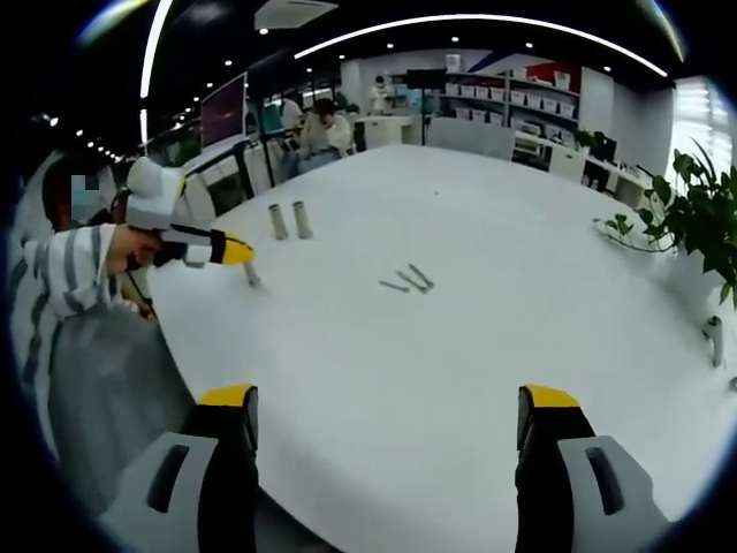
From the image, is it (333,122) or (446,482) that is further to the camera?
(333,122)

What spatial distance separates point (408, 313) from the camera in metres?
0.270

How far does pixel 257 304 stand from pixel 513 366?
0.312 metres

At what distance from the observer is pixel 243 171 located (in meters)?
0.807

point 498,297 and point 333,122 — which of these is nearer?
point 498,297

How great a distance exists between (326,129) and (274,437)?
7.551 feet

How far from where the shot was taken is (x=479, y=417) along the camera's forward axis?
0.571 feet

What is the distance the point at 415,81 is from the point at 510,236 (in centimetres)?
393.4

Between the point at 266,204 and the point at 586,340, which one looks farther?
the point at 266,204

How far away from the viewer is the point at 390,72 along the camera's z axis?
3.867 metres

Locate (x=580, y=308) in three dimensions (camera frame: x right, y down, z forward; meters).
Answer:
(0.274, 0.036, 0.250)

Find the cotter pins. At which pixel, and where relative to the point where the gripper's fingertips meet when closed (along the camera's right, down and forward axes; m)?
(405, 280), offset (0.029, -0.063, 0.188)

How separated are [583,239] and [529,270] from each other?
234 millimetres

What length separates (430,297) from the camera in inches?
11.33

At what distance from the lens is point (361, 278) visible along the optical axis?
322 millimetres

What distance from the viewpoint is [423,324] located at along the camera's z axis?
25.8 centimetres

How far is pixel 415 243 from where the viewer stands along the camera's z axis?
37.9 cm

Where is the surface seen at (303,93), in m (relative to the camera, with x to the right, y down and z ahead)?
(-1.755, -4.275, 4.137)
